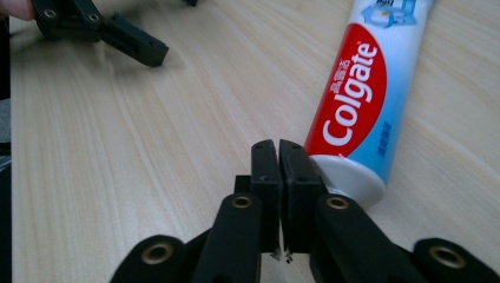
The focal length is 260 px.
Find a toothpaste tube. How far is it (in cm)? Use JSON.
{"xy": [352, 140], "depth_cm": 11.4}
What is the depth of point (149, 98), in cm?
18.6
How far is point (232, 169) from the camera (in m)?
0.145
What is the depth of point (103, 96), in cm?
19.6
